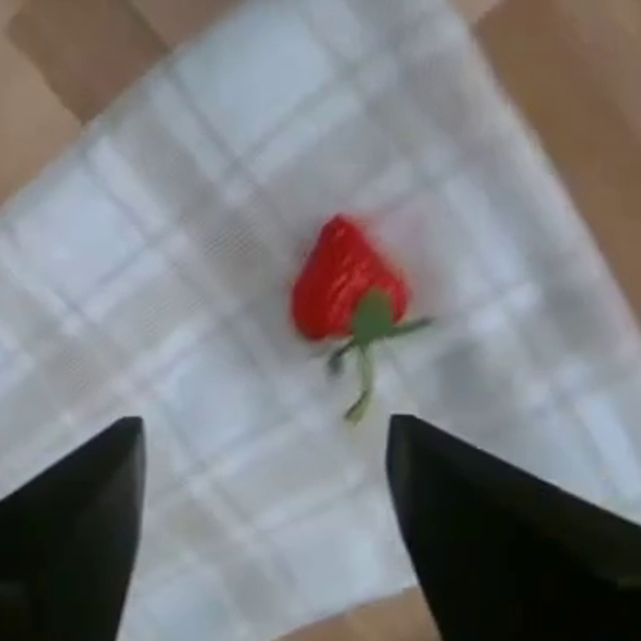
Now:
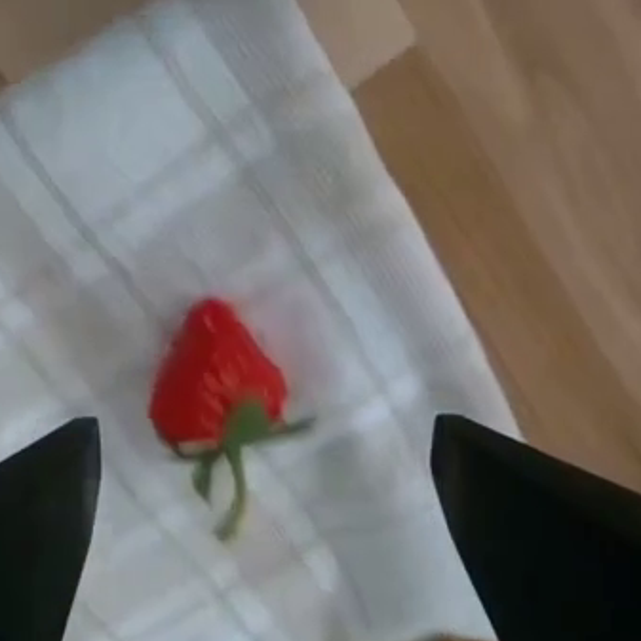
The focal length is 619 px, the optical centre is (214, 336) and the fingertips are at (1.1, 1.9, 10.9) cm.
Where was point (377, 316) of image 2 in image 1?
[494, 226]
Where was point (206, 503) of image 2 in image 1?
[338, 388]
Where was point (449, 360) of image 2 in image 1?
[564, 270]
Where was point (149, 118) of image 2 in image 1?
[288, 62]
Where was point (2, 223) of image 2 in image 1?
[168, 160]
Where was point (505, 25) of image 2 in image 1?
out of view
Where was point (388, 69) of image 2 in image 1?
[507, 0]
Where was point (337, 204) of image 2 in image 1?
[454, 124]
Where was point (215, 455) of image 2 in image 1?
[346, 349]
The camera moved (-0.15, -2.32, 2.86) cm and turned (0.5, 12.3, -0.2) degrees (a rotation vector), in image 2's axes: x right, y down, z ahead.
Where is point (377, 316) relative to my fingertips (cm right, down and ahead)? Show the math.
Same point in image 1: (494, 226)
Lens distortion: small
With the camera's turn undone = (494, 226) rotated by (-0.5, -12.3, 0.2) degrees = (346, 240)
Parallax in y = 240 - 316 = -76 px
Pixels from centre = 240 - 336 = -96 px
Depth = (focal length × move down - pixels from centre × move ahead) / parallax = (619 × (-2.32) - (-96) × 2.86) / (-76) = (-1436.08 - (-274.56)) / (-76) = -1161.52 / (-76) = 15.3 cm
Right of the camera = (x - centre x) × depth / focal length = (377 - 214) × 15.3 / 619 = 4.0 cm
Down from the camera = (y - centre y) × depth / focal length = (316 - 336) × 15.3 / 619 = -0.5 cm
From the fingertips = (right, down, depth) - fingertips = (4.0, -0.5, 15.3) - (1.1, 1.9, 10.9) = (2.9, -2.4, 4.4) cm
Would closing now pinch that exact spot? no
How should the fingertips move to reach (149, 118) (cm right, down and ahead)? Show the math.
Same point in image 1: (288, 62)
Lens distortion: small
With the camera's turn undone = (288, 62) rotated by (-0.5, -12.3, 0.2) degrees = (155, 69)
Parallax in y = 69 - 118 = -49 px
Pixels from centre = 69 - 336 = -267 px
Depth = (focal length × move down - pixels from centre × move ahead) / parallax = (619 × (-2.32) - (-267) × 2.86) / (-49) = (-1436.08 - (-763.62)) / (-49) = -672.46 / (-49) = 13.7 cm
Right of the camera = (x - centre x) × depth / focal length = (149 - 214) × 13.7 / 619 = -1.4 cm
Down from the camera = (y - centre y) × depth / focal length = (118 - 336) × 13.7 / 619 = -4.8 cm
From the fingertips = (right, down, depth) - fingertips = (-1.4, -4.8, 13.7) - (1.1, 1.9, 10.9) = (-2.5, -6.7, 2.8) cm
Would closing now pinch that exact spot? no
